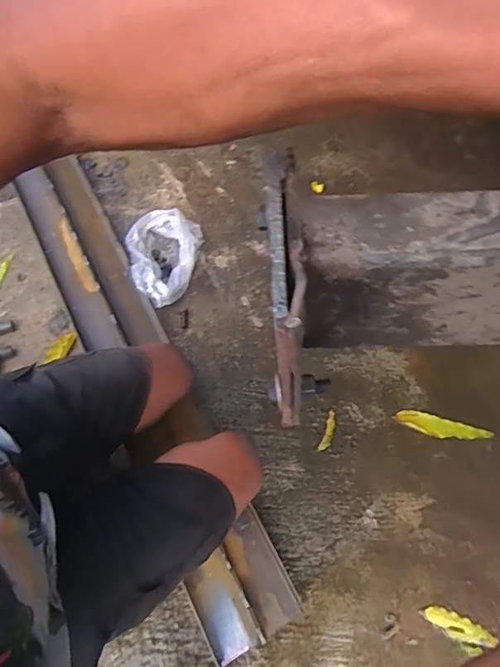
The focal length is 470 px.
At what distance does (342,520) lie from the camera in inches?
32.92

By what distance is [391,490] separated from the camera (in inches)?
34.32

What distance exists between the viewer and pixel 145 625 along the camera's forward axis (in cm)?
73.2

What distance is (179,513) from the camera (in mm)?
595

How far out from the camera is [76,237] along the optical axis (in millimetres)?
989

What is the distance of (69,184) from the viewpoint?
1.010 m

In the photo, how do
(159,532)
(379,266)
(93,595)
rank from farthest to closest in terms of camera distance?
1. (159,532)
2. (93,595)
3. (379,266)

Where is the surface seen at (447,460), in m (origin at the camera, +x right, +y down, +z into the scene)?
(0.378, 0.243, 0.909)

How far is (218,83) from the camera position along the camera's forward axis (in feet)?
0.603

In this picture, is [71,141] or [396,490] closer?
[71,141]

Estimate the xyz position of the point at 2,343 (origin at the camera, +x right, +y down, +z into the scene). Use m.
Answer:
(-0.463, 0.018, 0.888)

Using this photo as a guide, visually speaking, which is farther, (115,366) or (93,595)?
(115,366)

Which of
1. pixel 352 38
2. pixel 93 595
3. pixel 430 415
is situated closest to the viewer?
pixel 352 38

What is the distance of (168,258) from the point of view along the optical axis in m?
1.024

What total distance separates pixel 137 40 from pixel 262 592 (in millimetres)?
762

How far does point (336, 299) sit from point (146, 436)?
0.672 meters

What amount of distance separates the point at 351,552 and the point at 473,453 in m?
0.312

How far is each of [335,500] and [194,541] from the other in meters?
0.342

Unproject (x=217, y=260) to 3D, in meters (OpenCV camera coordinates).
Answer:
(-0.071, -0.159, 1.031)

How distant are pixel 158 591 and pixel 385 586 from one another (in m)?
0.428

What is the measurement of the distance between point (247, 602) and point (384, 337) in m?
0.589

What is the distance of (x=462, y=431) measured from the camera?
93.5cm

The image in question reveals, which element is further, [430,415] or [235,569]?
[430,415]
